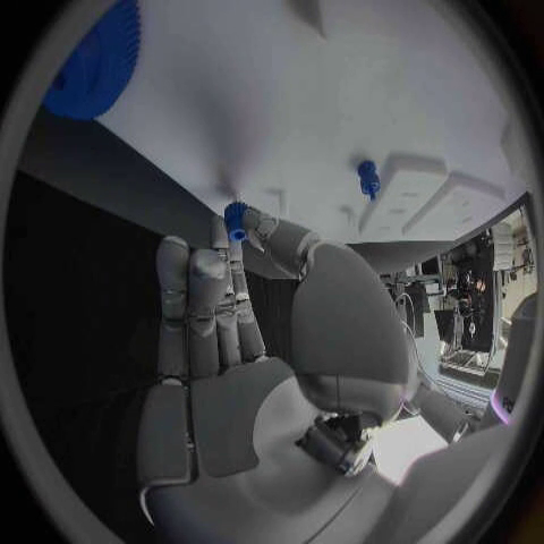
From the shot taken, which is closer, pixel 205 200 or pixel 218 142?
pixel 218 142

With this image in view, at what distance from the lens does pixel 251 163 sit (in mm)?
96

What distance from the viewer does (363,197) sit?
0.120 m

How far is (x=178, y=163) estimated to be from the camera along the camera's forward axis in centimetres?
8.9

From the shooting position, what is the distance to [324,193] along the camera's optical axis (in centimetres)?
12.3

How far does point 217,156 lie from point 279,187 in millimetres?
54

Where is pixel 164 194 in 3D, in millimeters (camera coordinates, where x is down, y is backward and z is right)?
(-61, -123, -101)

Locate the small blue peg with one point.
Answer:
[236, 221]

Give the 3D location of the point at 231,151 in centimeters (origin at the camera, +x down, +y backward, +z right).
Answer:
(-6.2, -8.5, -2.3)

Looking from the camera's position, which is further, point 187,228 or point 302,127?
point 187,228

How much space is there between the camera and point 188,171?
0.321 ft

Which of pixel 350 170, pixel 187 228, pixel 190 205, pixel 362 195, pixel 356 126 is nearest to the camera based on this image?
pixel 356 126

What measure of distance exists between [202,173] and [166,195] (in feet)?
0.184

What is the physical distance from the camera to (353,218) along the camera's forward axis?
0.518 feet

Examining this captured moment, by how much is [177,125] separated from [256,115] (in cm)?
4.5

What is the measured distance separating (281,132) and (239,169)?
0.040 meters

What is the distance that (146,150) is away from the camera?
0.234ft

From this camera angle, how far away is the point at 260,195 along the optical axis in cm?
13.1
